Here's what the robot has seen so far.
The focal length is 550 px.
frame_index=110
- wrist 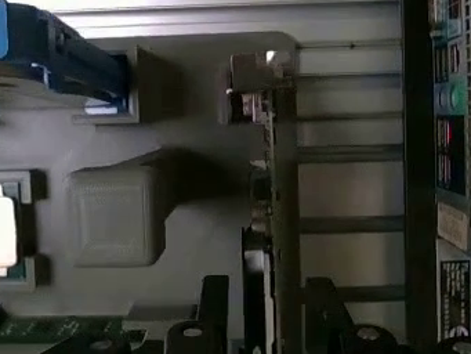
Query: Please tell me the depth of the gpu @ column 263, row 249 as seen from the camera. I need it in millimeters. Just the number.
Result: 227
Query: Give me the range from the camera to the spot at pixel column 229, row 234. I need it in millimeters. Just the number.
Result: 304
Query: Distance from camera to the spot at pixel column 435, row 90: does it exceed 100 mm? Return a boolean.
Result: true
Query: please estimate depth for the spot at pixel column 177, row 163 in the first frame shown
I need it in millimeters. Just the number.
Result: 299
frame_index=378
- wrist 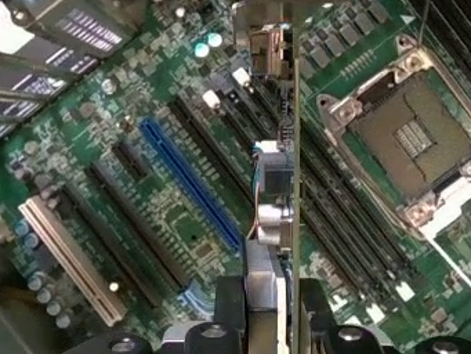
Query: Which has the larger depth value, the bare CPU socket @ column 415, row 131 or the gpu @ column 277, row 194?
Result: bare CPU socket
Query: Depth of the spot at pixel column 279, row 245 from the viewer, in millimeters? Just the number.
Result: 151
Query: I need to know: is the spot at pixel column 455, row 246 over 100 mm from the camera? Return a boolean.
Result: true
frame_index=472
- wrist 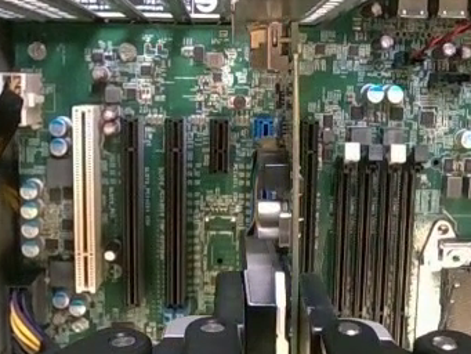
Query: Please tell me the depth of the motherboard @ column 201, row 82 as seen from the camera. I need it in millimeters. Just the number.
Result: 253
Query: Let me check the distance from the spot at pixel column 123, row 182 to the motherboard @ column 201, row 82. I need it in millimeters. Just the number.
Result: 60
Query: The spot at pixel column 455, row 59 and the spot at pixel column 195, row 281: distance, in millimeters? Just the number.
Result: 162
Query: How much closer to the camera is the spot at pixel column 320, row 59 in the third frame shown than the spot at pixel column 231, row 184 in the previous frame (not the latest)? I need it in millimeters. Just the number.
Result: 60
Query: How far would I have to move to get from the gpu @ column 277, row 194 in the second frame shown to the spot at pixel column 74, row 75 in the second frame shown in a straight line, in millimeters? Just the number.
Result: 191
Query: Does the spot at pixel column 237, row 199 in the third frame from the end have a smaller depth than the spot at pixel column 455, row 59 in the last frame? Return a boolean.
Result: false
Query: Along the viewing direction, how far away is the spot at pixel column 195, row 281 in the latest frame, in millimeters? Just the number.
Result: 267
